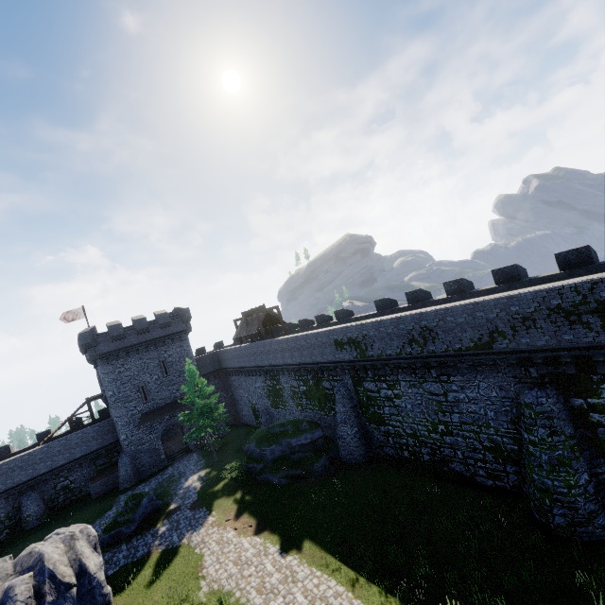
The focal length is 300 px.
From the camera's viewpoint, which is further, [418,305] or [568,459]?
[418,305]

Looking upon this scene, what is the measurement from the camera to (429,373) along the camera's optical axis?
18.2 meters

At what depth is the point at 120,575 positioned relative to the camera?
1845cm

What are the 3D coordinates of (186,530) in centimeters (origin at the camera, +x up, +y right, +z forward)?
(-1582, -803, 2097)

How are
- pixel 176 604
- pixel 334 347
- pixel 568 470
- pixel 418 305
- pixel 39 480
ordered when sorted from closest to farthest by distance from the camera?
pixel 568 470, pixel 176 604, pixel 418 305, pixel 334 347, pixel 39 480

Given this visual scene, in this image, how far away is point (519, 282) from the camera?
16578 mm

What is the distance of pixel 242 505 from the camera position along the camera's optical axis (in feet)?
72.4

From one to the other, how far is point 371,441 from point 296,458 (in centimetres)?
614

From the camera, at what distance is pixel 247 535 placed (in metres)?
18.8

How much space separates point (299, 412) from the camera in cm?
3052

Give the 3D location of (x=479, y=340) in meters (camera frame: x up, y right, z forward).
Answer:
(-1.90, 8.80, 15.02)

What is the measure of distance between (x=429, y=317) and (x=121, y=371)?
33.1 metres

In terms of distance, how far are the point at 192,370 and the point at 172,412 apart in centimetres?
876

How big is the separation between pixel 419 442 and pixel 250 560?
1209 cm

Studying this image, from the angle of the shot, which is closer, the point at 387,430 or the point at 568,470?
the point at 568,470

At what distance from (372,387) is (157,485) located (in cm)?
2392

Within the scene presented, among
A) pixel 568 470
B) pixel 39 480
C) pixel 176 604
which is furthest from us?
pixel 39 480

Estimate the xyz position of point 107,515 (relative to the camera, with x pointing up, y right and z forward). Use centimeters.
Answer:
(-1861, -1704, 2641)

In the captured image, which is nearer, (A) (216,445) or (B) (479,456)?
(B) (479,456)

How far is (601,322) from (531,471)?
7.25m

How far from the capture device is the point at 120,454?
3384 centimetres

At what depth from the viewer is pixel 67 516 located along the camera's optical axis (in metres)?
29.2

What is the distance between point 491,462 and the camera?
54.1ft
